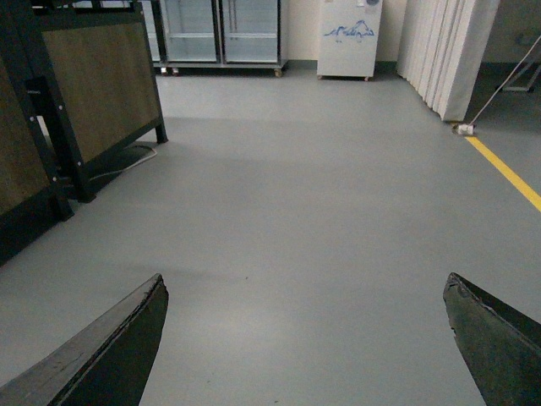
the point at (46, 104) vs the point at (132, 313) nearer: the point at (132, 313)
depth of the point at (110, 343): 71mm
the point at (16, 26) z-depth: 951mm
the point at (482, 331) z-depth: 82mm
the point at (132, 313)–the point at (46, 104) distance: 1282mm
